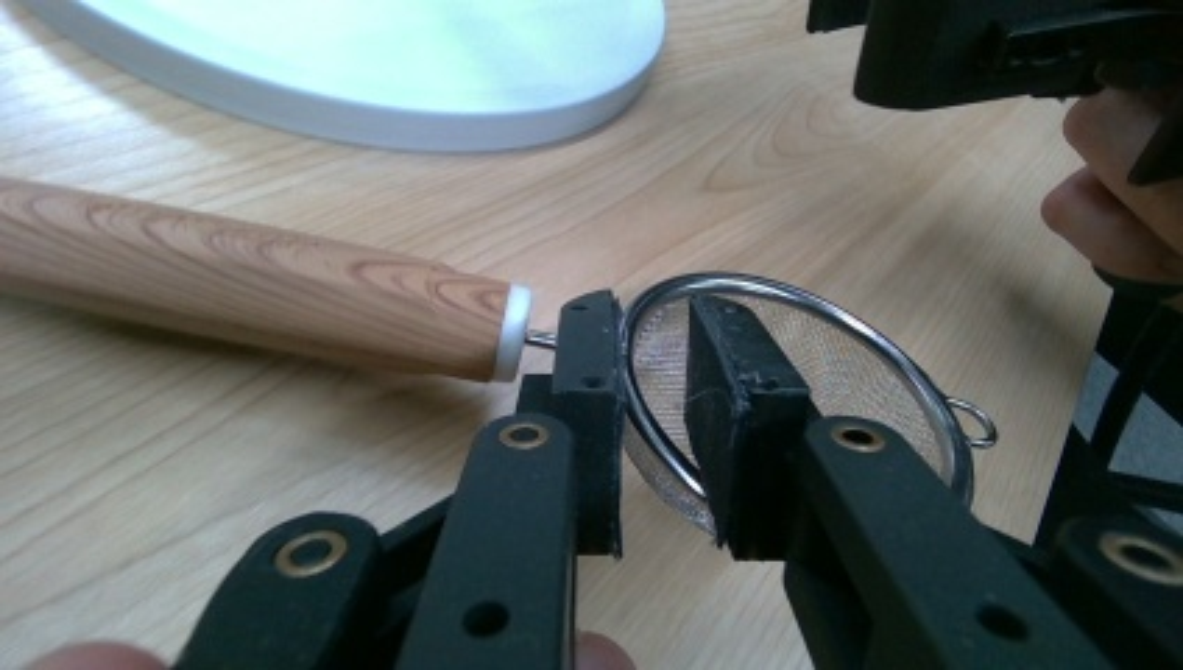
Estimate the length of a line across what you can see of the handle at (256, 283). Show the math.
Physical size ≈ 2.0 cm
Endpoints: (245, 342), (268, 227)
Apparent size = √((268 − 245)² + (342 − 227)²) = 117 px
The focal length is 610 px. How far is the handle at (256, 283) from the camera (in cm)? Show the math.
Depth = focal length × physical size / apparent size = 610 × 2.0 / 117 = 10.4 cm
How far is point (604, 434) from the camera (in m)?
0.068
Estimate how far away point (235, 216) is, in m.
0.127
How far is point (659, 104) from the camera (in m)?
0.210
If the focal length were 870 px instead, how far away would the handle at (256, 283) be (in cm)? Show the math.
Depth = focal length × physical size / apparent size = 870 × 2.0 / 117 = 14.9 cm
